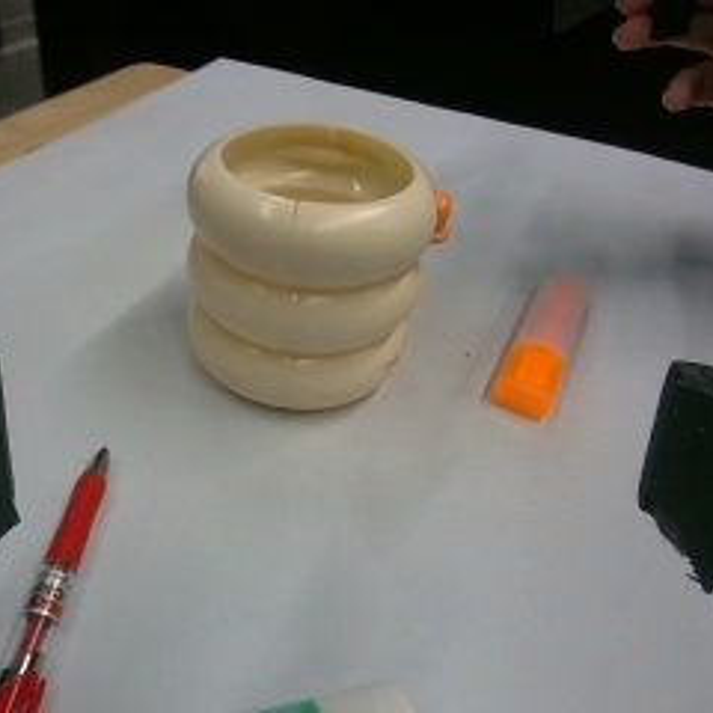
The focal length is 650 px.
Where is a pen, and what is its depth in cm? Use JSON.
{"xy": [16, 672], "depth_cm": 18.7}
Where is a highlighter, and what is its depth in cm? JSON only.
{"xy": [530, 378], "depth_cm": 29.5}
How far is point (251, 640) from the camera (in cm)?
20.9
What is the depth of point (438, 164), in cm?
51.3
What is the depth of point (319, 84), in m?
0.644
